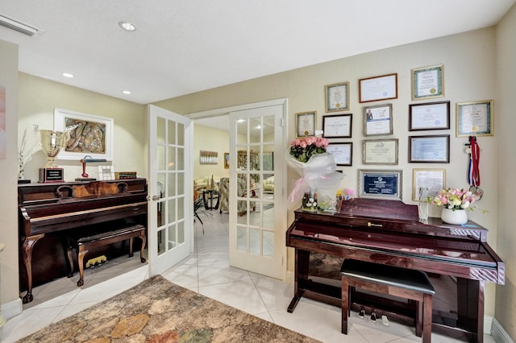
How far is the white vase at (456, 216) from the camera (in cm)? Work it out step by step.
Opposite edges: (440, 215), (467, 217)
Physical size ≈ 20.5 cm
Apparent size = √((467 - 440)² + (217 - 215)²) = 27 px
Focal length ≈ 210 px
Depth = focal length · physical size / apparent size = 210 · 20.5 / 27 = 159.4 cm
